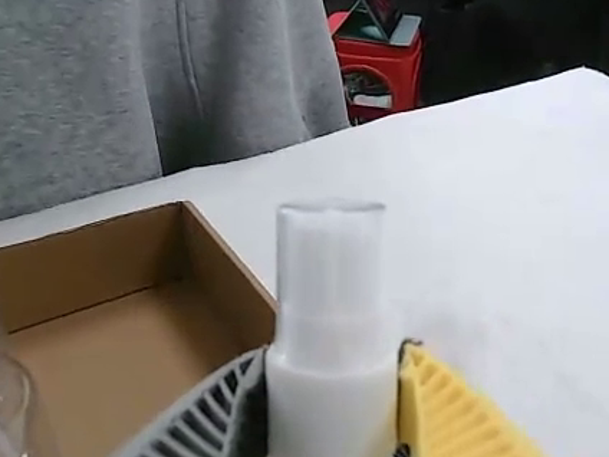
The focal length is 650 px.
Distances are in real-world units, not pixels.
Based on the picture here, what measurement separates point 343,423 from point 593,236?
368mm

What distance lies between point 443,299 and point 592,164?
227 mm

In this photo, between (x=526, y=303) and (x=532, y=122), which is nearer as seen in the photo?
(x=526, y=303)

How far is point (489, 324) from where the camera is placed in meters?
0.35

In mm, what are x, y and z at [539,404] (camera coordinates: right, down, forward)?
(114, 85, 306)

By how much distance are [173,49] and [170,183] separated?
94 millimetres

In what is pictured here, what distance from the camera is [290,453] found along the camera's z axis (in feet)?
0.38

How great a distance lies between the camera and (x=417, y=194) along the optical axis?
0.47 m

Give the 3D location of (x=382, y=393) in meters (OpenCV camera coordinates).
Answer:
(0.014, 0.029, 0.112)

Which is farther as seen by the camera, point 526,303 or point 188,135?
point 188,135

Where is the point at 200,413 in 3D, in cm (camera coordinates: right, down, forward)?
(-1.7, 3.0, 10.6)

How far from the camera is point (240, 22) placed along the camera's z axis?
1.612 feet

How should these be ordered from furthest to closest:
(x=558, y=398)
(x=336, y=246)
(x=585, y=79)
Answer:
(x=585, y=79) → (x=558, y=398) → (x=336, y=246)

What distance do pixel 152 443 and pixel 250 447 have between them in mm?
17

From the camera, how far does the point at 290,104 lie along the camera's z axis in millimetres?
539

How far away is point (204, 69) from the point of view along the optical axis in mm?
495

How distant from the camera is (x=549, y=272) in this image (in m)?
0.39

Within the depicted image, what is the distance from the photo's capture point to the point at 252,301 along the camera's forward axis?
1.047ft

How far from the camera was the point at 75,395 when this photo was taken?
1.032 feet

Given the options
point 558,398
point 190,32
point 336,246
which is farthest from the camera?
point 190,32

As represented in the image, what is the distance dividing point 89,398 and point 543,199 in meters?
0.33

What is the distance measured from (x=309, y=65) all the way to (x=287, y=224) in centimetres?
47.0

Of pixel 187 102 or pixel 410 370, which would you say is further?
pixel 187 102
